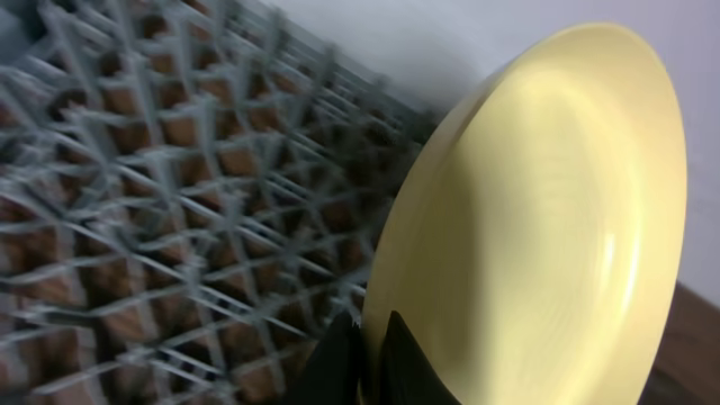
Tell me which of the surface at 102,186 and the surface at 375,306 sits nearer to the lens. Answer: That would be the surface at 375,306.
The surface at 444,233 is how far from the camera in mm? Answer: The surface at 444,233 sits about 113 mm away.
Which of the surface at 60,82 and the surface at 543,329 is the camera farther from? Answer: The more distant is the surface at 60,82.
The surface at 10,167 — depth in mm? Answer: Approximately 266 mm.
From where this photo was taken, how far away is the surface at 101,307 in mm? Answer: It's roughly 261 mm from the lens.
